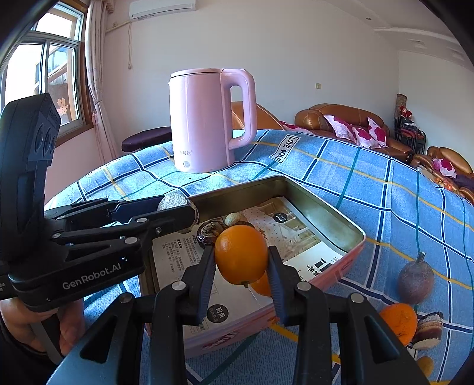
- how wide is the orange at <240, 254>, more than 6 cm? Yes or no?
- no
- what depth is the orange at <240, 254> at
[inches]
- 4.0 in
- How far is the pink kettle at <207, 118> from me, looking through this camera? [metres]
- 0.317 m
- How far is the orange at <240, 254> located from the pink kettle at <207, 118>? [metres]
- 0.295 m
